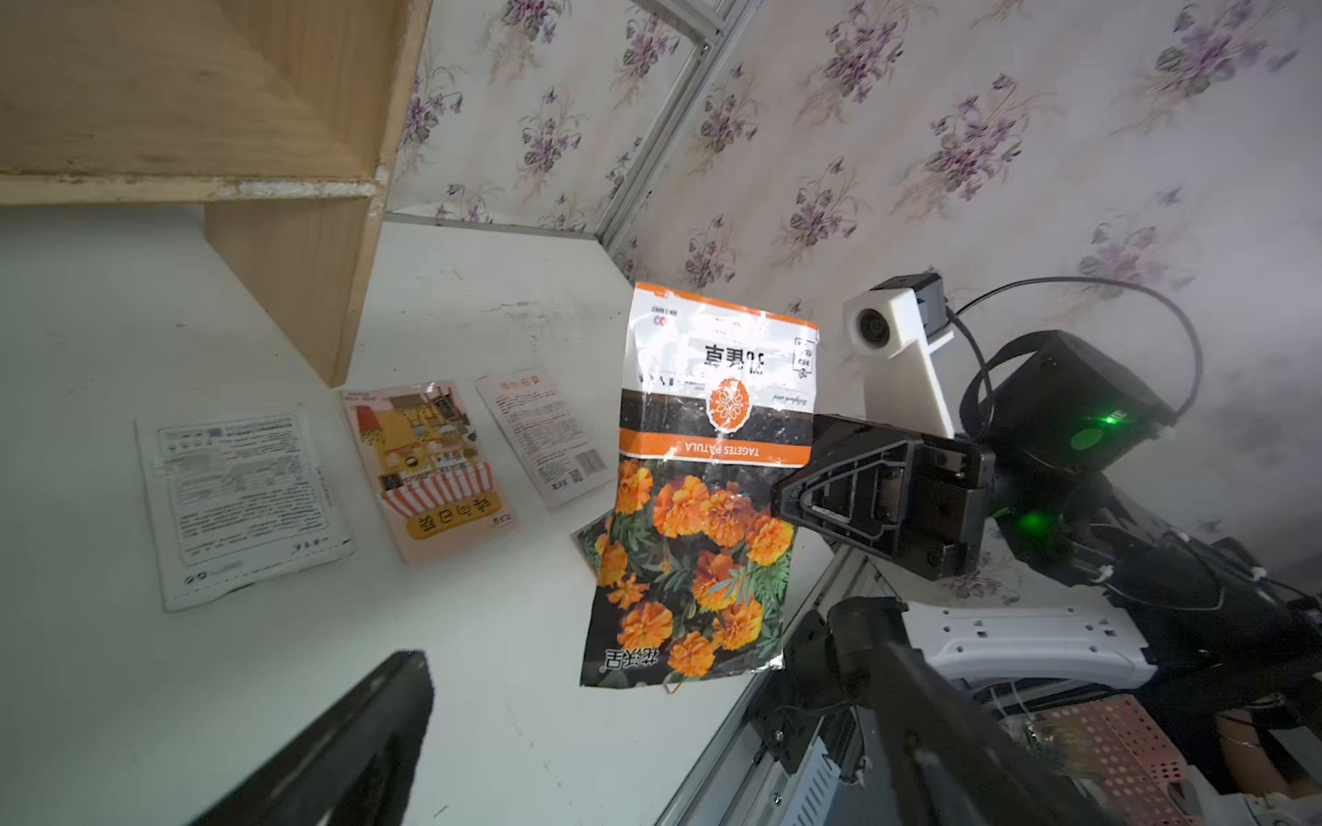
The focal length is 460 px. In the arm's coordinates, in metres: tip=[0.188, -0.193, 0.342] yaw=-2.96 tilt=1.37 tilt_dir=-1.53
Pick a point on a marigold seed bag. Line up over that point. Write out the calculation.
Marigold seed bag: at (686, 552)
Spot straight below the gripper: below the image
Gap right in the image ≈ 0.066 m
Gap up in the image ≈ 0.086 m
Image right, in the arm's axes = (cos(yaw), sin(yaw)) = (cos(-2.96), sin(-2.96)) = (-0.984, -0.181)
Image up, in the arm's axes = (-sin(yaw), cos(yaw)) = (0.181, -0.984)
Move = gap right × image right + gap up × image up = 0.066 × (-0.984, -0.181) + 0.086 × (0.181, -0.984) = (-0.049, -0.097) m
Goal = tip + move = (0.188, -0.193) + (-0.049, -0.097) = (0.139, -0.290) m
Distance to move = √((-0.049)² + (-0.097)²) = 0.109 m
Lined up already (within 0.02 m)? 0.109 ≥ 0.02, so no
